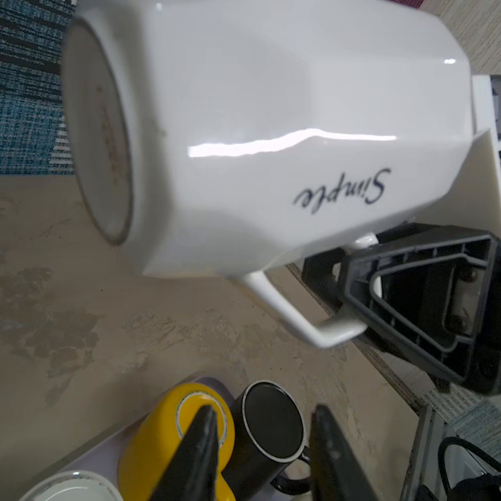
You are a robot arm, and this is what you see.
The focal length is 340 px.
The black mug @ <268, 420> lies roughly 0.289 m from the fingertips.
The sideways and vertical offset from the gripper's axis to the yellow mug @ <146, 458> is 0.102 m to the left and 0.212 m down.
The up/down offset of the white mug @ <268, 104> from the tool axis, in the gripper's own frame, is 0.077 m up.
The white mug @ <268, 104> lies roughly 0.078 m from the fingertips.
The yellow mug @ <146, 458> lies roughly 0.265 m from the fingertips.
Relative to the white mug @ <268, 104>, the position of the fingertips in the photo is lower.
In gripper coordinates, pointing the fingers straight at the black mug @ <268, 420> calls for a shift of 0.004 m to the right and 0.234 m down.
